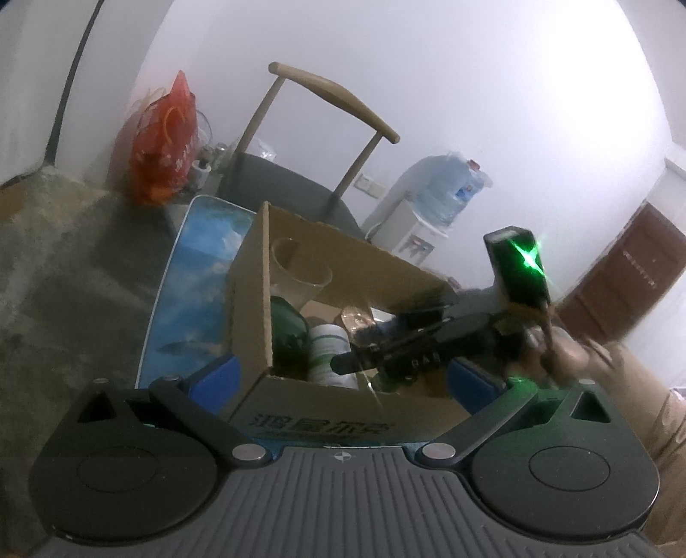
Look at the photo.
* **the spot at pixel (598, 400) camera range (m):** 0.068
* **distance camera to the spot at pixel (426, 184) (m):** 1.683
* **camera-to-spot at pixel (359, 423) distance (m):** 0.267
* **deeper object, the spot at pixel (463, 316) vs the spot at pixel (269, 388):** spot at pixel (463, 316)
